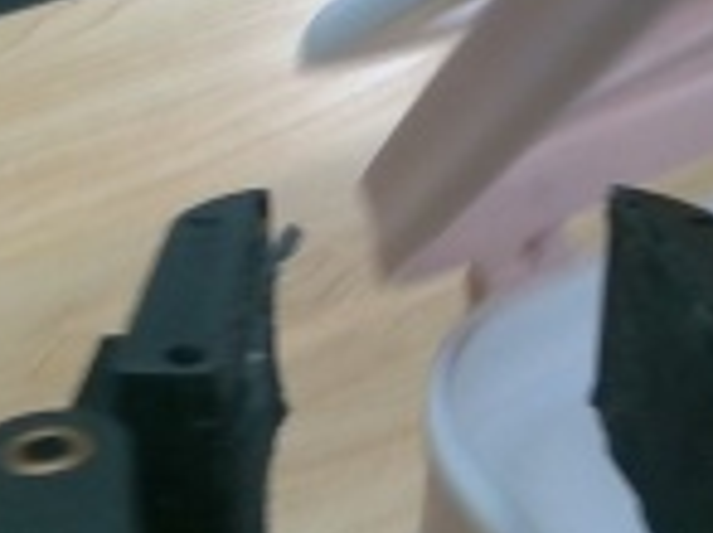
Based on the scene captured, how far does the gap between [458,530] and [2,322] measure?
0.218 metres

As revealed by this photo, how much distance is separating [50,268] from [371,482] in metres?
0.133

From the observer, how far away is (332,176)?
1.285 ft

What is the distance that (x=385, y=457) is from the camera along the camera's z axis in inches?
12.36

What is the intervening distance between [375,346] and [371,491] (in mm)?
52

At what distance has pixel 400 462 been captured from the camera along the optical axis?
1.025ft

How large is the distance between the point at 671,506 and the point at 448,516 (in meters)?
0.086

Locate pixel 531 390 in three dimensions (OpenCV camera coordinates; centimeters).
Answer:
(3.4, 2.4, 21.0)

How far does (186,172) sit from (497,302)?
22.3 centimetres

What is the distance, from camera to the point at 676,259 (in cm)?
8.9

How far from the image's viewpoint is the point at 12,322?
1.118ft

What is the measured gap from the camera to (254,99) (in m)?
0.418

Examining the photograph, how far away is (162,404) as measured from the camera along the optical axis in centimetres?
7.5

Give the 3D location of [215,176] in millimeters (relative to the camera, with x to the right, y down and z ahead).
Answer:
(-52, -33, 388)

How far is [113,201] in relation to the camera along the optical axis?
37.7cm

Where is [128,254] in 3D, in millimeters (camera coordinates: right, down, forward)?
(-79, -4, 361)

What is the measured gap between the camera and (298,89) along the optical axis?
1.391 ft

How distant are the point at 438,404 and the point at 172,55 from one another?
300 millimetres
